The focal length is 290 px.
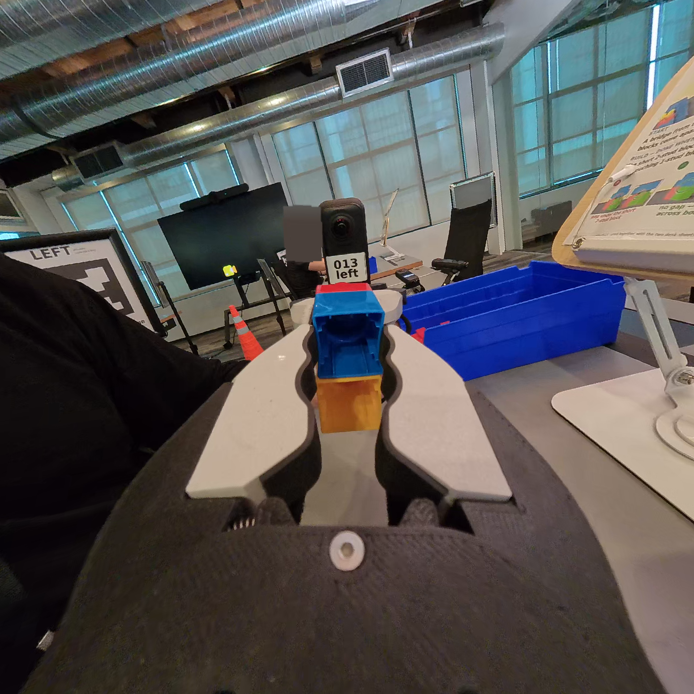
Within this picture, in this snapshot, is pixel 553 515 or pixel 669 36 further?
pixel 669 36

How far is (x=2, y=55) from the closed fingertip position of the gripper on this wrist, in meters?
3.802

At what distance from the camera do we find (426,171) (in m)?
4.849

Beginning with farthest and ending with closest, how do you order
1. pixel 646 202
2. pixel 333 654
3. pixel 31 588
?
pixel 646 202 → pixel 31 588 → pixel 333 654

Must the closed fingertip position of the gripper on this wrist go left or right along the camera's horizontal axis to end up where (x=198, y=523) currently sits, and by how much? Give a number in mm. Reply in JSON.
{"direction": "left", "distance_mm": 30}

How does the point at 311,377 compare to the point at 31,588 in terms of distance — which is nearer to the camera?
the point at 311,377

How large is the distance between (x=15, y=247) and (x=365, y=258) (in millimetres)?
833

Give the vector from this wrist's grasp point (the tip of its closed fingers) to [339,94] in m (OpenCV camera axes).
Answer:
(-0.099, -3.344, 3.720)

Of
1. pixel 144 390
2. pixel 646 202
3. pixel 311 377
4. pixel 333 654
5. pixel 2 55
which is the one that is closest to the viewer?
pixel 333 654

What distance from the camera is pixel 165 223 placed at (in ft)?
12.421

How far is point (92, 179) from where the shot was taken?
3.987m

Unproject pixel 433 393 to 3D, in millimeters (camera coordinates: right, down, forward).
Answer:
(27, 14, 90)

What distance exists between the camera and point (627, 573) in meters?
0.185

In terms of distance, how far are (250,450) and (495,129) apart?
232.86 inches

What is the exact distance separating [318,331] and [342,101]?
511.5 cm

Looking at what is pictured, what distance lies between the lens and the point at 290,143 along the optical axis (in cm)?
458.9

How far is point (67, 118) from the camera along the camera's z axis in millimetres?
2851

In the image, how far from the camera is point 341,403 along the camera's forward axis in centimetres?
14.4

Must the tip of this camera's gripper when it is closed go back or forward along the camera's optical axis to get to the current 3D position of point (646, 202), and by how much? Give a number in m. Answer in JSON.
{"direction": "forward", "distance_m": 0.101}

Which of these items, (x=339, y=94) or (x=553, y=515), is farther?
(x=339, y=94)

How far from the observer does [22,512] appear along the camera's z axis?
218mm

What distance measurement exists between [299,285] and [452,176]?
403.2 centimetres

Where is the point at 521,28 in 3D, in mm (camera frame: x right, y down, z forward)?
(2044, -3730, 3412)

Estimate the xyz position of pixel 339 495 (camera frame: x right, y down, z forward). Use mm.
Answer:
(-7, 155, 306)

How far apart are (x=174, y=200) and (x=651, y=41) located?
24.228 feet

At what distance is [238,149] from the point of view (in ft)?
14.521

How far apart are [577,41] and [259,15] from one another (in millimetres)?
4513
